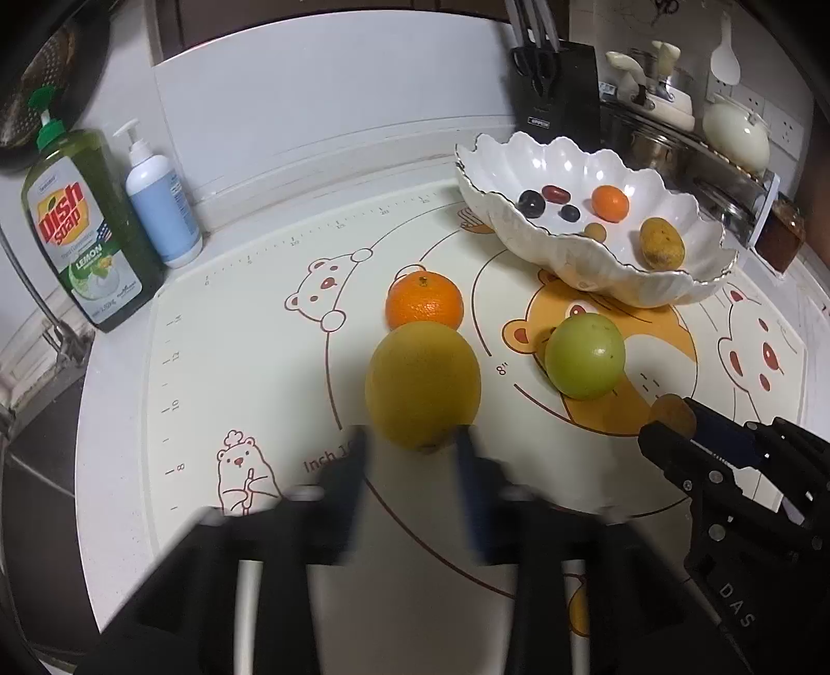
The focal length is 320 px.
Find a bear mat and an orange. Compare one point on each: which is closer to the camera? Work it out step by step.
Bear mat: at (249, 364), depth ≈ 19.8 cm
Orange: at (424, 300), depth ≈ 17.6 cm
Comparison: 17.6 < 19.8
Closer to the camera: orange
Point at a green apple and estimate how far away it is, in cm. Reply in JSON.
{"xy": [585, 356], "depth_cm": 14.6}
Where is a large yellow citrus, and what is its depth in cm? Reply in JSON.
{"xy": [423, 383], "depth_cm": 12.5}
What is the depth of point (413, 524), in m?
0.135
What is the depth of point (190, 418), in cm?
17.3
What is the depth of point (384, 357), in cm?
13.5
